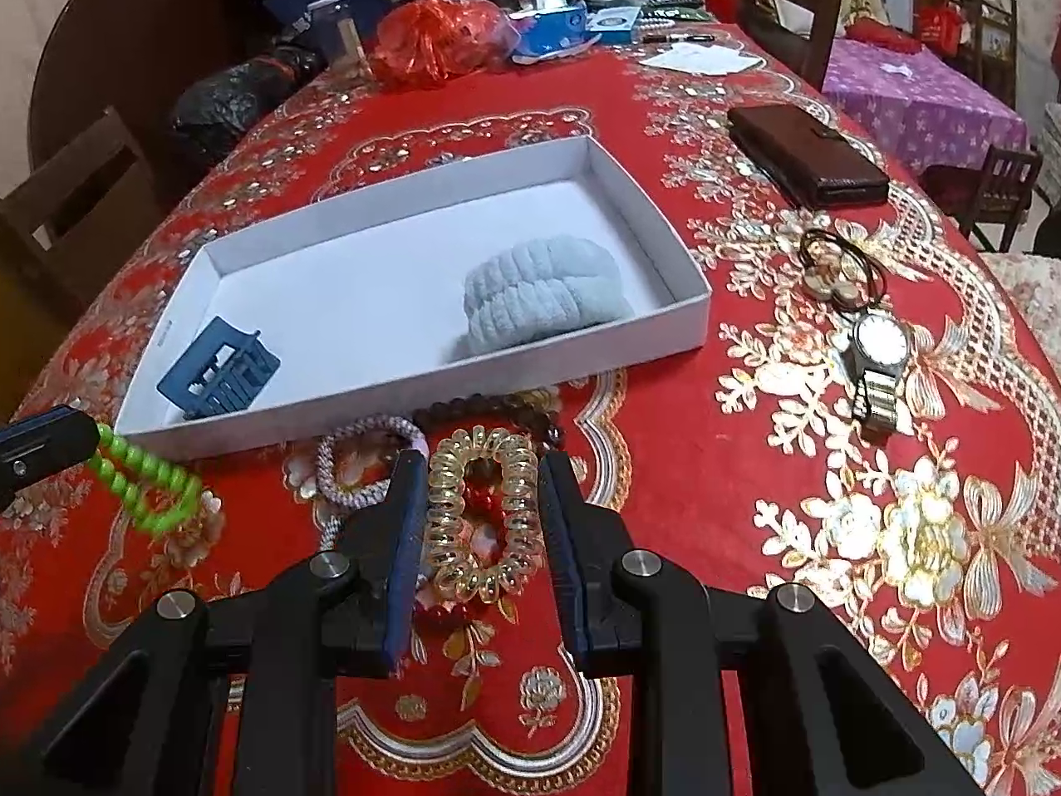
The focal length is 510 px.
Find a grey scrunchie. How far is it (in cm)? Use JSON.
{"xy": [543, 288], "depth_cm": 22.9}
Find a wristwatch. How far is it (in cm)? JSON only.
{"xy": [881, 344], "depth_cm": 19.5}
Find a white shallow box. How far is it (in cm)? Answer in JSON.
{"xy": [350, 284], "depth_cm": 34.9}
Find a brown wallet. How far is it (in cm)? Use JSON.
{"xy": [807, 157], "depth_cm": 31.6}
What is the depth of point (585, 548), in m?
0.08
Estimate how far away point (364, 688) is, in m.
0.16
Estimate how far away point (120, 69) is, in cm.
90.7
